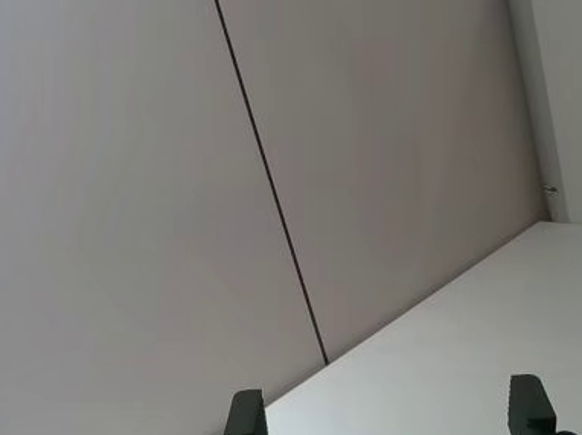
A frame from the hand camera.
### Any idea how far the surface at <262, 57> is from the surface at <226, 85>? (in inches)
Just about 1.8 inches.

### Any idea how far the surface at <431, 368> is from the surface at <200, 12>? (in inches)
Just about 15.4 inches.

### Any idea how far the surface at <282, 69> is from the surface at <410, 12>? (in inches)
Just about 6.9 inches.

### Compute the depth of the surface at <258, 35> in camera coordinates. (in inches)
I'd estimate 21.8 inches.

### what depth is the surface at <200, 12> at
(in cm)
Somewhere near 52.4 centimetres.

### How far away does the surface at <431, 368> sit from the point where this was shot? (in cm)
It's about 57.3 centimetres away.

